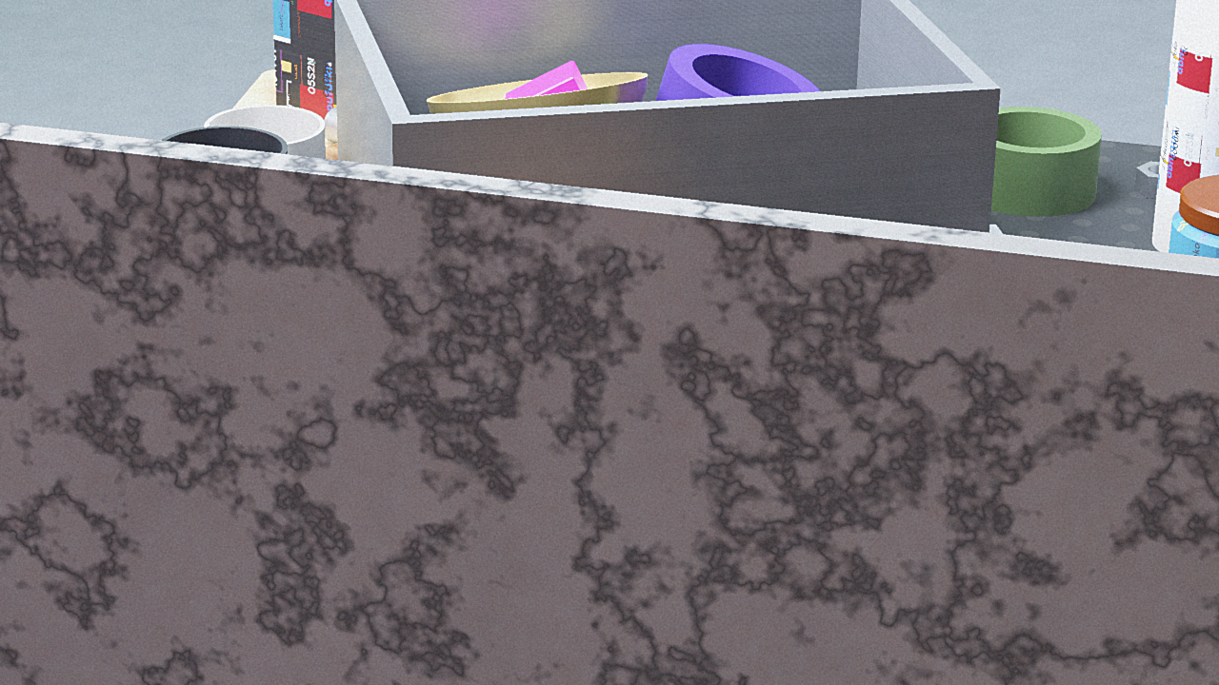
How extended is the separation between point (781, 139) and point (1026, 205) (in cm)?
34.3

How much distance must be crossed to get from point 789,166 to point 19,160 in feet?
1.886

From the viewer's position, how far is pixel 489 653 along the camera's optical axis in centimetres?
139.7

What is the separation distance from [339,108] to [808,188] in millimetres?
357

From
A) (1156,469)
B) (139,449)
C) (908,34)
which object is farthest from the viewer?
(908,34)

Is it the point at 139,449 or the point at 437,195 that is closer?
the point at 437,195

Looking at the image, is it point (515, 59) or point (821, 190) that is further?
point (515, 59)

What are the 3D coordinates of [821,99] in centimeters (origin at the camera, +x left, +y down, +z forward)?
(-12.9, -14.9, 176.5)

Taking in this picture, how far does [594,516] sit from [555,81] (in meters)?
0.582

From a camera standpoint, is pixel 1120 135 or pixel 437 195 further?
pixel 1120 135

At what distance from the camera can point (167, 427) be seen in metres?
1.393

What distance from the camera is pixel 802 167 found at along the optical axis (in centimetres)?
178.1

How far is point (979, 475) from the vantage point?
1.292 metres

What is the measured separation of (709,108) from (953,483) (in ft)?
1.666

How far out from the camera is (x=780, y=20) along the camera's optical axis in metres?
2.007

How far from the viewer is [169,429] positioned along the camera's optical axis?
139.3 centimetres

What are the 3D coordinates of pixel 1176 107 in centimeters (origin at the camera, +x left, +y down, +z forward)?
(-38.4, -15.9, 195.6)

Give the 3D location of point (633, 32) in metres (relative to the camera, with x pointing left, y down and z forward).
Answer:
(-0.017, -0.213, 1.987)

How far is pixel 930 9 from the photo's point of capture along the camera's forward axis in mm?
4809

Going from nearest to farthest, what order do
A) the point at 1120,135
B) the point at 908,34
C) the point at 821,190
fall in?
the point at 821,190 < the point at 908,34 < the point at 1120,135

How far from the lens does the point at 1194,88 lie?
1.937 metres

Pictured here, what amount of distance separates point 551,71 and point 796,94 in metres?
0.211

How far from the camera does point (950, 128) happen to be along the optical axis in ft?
5.882
